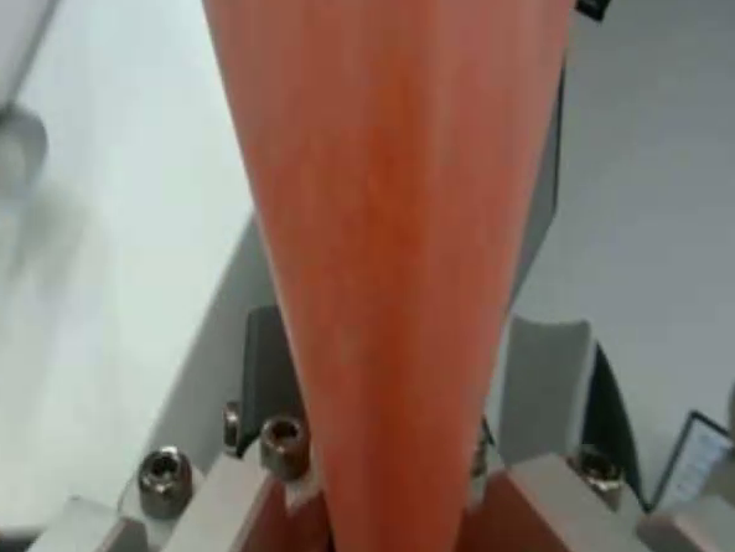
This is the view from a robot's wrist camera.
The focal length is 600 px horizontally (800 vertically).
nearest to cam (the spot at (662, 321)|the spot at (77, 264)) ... spot at (77, 264)
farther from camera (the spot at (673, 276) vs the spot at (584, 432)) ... spot at (673, 276)
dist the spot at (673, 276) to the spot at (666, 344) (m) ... 0.2
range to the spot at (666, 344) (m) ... 2.6
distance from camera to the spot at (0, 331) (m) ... 0.9
